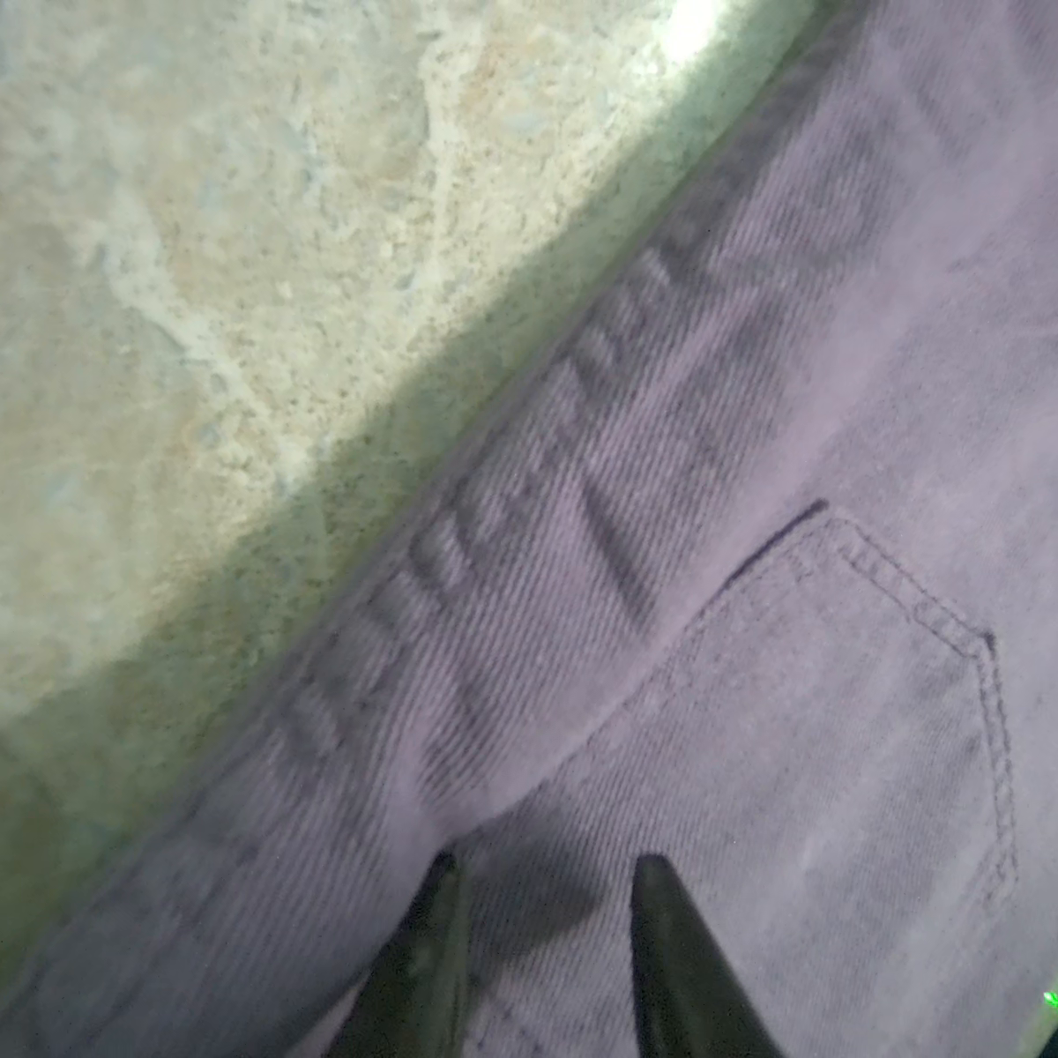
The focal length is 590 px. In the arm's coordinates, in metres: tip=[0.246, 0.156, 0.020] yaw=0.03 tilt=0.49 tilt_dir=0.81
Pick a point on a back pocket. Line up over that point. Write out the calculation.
Back pocket: at (800, 758)
Spot straight below the gripper: (544, 861)
Error right in the image ≈ 0.052 m
Error up in the image ≈ 0.007 m
Image right, in the arm's axes = (cos(yaw), sin(yaw)) = (cos(0.03), sin(0.03)) = (1.000, 0.030)
Image up, in the arm's axes = (-sin(yaw), cos(yaw)) = (-0.030, 1.000)
Move = error right * image right + error up * image up = 0.052 * (1.000, 0.030) + 0.007 * (-0.030, 1.000) = (0.052, 0.009) m
New position = tip + move = (0.246, 0.156) + (0.052, 0.009) = (0.298, 0.165) m
Length of the move = sqrt(0.052^2 + 0.009^2) = 0.053 m
Lined up already (within 0.02 m)? 0.053 >= 0.02, so no
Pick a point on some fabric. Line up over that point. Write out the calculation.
Fabric: at (813, 604)
Spot straight below the gripper: (544, 861)
Error right in the image ≈ 0.053 m
Error up in the image ≈ 0.036 m
Image right, in the arm's axes = (cos(yaw), sin(yaw)) = (cos(0.03), sin(0.03)) = (1.000, 0.030)
Image up, in the arm's axes = (-sin(yaw), cos(yaw)) = (-0.030, 1.000)
Move = error right * image right + error up * image up = 0.053 * (1.000, 0.030) + 0.036 * (-0.030, 1.000) = (0.052, 0.038) m
New position = tip + move = (0.246, 0.156) + (0.052, 0.038) = (0.298, 0.194) m
Length of the move = sqrt(0.052^2 + 0.038^2) = 0.064 m
Lined up already (within 0.02 m)? 0.064 >= 0.02, so no
